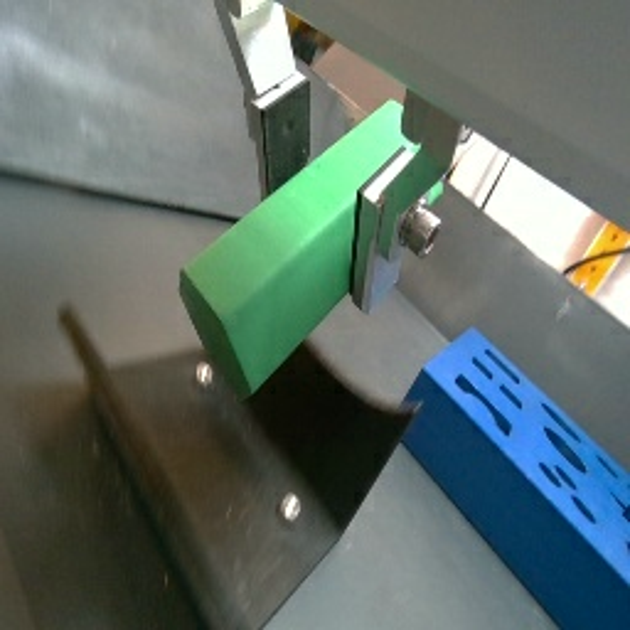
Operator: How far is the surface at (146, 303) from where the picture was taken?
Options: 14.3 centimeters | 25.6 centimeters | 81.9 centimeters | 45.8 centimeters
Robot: 25.6 centimeters
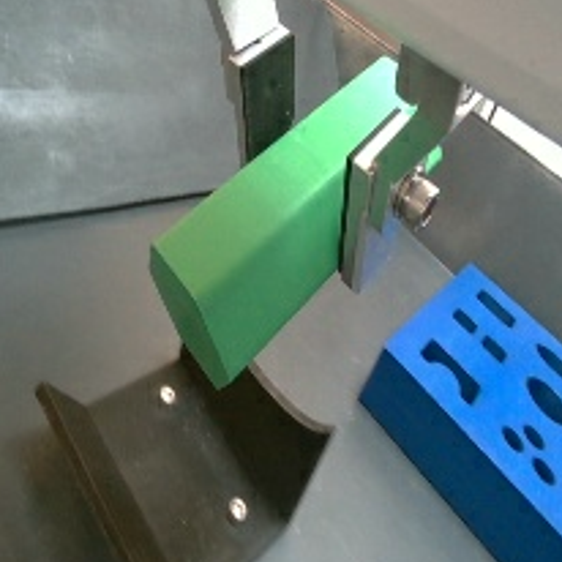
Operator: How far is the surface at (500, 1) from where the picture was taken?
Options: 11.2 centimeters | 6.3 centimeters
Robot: 6.3 centimeters
